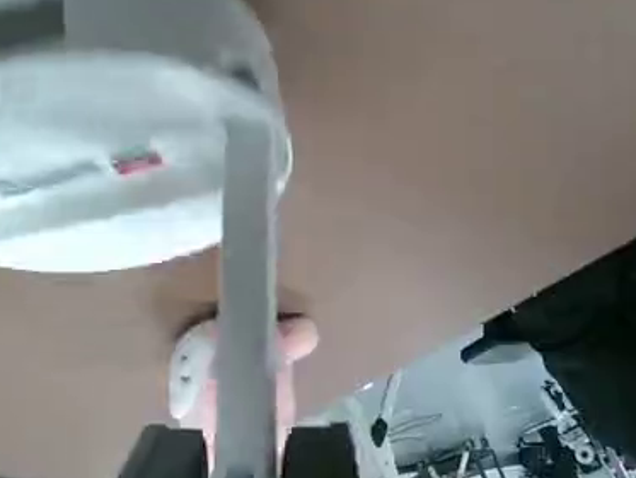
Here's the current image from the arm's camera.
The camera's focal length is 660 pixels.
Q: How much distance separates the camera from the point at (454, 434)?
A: It's about 472.5 centimeters away.
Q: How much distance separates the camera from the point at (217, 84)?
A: It's about 16.9 centimeters away.
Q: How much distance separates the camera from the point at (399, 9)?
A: It's about 22.9 centimeters away.
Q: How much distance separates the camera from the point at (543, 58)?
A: It's about 27.7 centimeters away.
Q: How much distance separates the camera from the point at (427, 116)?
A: It's about 28.8 centimeters away.
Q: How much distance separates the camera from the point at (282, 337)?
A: It's about 40.1 centimeters away.
